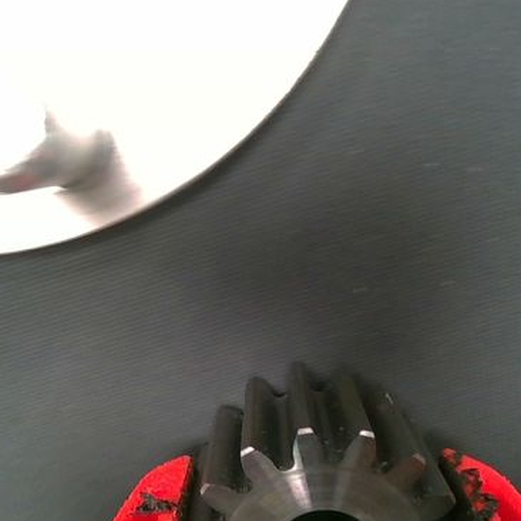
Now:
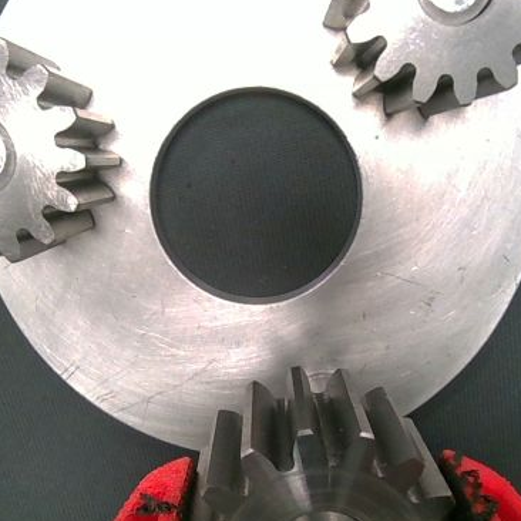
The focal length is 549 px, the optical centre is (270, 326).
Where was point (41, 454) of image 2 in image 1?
out of view
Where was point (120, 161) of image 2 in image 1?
out of view
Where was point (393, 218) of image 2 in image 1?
out of view
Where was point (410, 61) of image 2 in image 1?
out of view
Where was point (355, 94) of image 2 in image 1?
out of view
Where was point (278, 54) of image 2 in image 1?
out of view
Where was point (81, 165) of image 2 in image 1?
out of view
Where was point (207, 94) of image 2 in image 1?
out of view
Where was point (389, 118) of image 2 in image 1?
out of view
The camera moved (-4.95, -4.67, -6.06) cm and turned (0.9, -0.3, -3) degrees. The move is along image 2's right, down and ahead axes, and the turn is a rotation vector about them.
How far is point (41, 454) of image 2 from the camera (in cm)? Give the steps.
Match in image 1: out of view, so can't triangulate
Depth by eye ≈ 15.8 cm
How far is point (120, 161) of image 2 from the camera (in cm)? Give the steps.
Match in image 1: out of view, so can't triangulate
Depth by eye ≈ 12.6 cm
